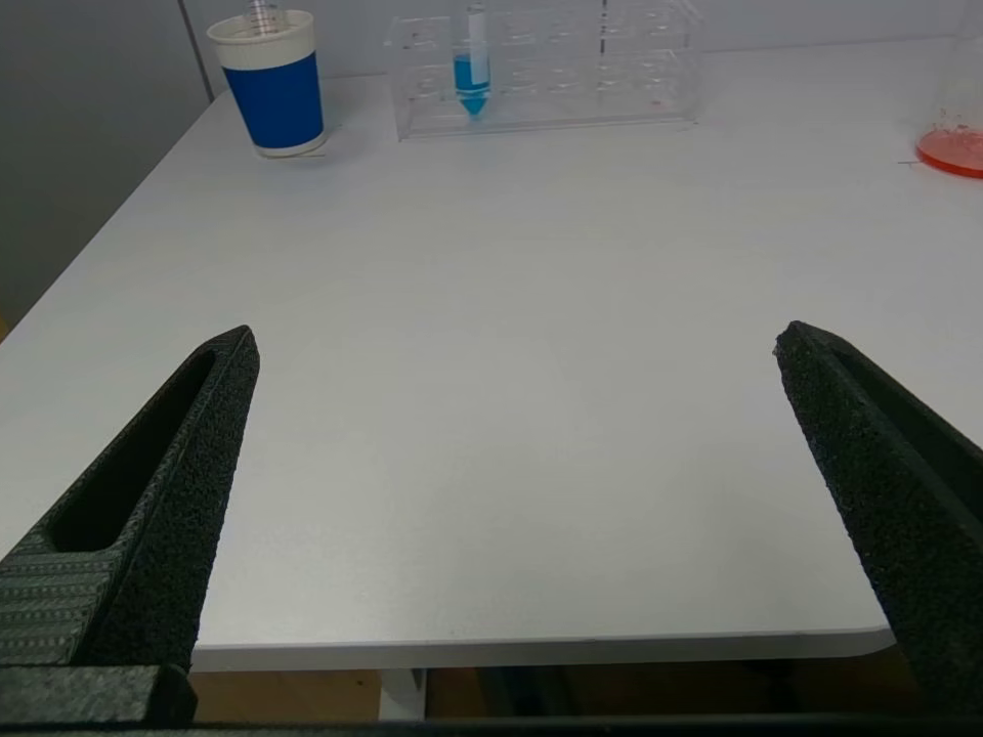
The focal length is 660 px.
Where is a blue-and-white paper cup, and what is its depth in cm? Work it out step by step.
Location: (268, 62)
Edge pixels: (233, 90), (317, 79)
Apparent size = sqrt((317 - 233)^2 + (90 - 79)^2) = 85 px
True size ≈ 6.2 cm
Depth = focal length * true size / apparent size = 660 * 6.2 / 85 = 48.1 cm
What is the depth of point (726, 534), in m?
0.24
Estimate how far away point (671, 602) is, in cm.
22.2
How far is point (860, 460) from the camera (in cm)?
9.4
